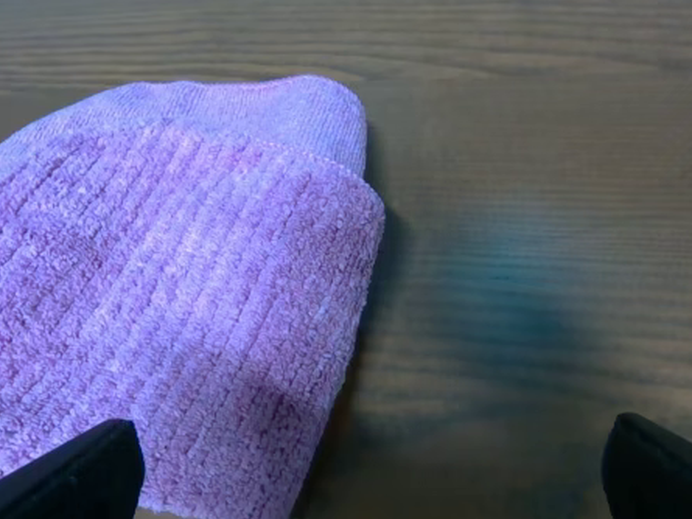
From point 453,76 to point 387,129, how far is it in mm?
53

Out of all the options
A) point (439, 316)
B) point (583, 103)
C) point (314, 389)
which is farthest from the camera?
point (583, 103)

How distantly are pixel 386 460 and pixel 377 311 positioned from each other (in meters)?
0.058

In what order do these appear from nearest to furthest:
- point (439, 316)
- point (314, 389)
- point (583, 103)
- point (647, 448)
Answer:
point (647, 448) < point (314, 389) < point (439, 316) < point (583, 103)

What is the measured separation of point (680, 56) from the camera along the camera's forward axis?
0.265 metres

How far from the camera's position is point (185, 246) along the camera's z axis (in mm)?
165

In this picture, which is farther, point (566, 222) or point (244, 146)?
point (566, 222)

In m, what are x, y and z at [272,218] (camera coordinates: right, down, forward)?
(-0.023, -0.013, 0.162)

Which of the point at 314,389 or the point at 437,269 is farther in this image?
the point at 437,269

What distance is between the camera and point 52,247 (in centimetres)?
16.6

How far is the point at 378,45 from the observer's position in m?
0.299

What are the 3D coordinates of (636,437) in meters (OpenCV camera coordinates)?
(0.047, 0.028, 0.078)

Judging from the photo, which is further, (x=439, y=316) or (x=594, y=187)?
(x=594, y=187)

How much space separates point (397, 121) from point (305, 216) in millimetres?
124

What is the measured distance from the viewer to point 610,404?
0.576 ft

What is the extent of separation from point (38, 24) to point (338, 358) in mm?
347

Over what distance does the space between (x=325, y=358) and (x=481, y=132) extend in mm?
153

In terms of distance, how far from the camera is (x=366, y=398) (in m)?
0.188

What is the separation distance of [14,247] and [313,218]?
0.317 ft

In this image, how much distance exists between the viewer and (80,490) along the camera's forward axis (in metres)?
0.083

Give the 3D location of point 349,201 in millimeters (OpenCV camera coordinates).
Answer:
(1, -19, 165)

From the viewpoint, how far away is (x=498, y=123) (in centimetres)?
25.5

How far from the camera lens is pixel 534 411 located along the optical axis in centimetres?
17.8
